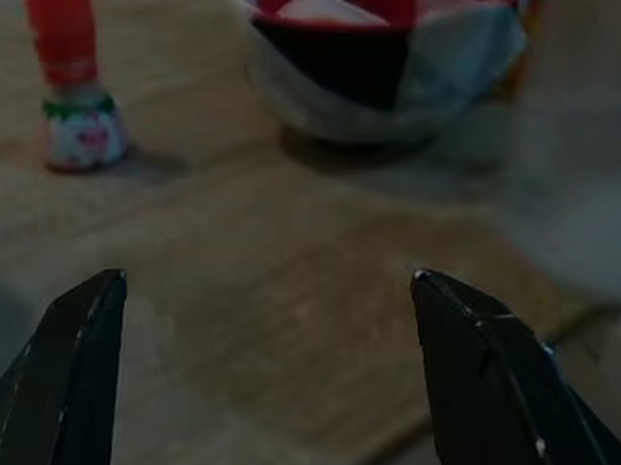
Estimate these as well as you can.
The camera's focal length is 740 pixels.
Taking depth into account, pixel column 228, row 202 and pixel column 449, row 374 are 7.7 inches apart.
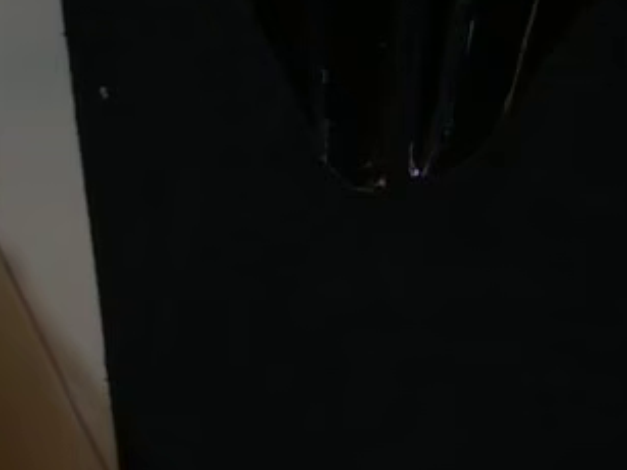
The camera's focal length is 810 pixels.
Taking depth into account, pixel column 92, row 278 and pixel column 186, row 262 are 4.1 inches apart.
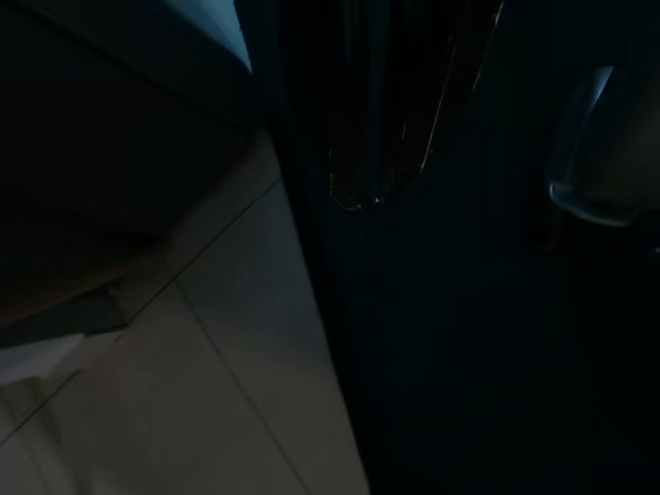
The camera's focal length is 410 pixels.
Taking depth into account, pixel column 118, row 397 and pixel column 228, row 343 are 11.2 inches apart.
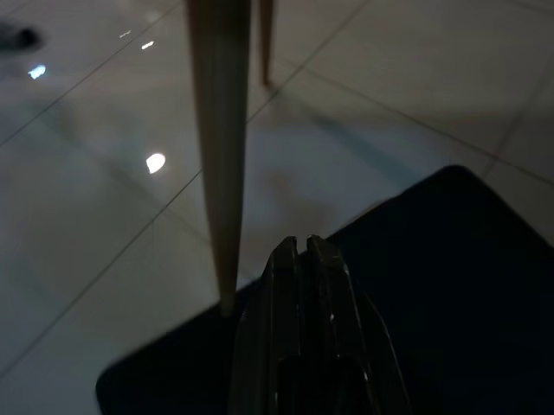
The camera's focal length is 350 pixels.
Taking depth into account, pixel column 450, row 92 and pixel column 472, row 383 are 26.8 inches apart.
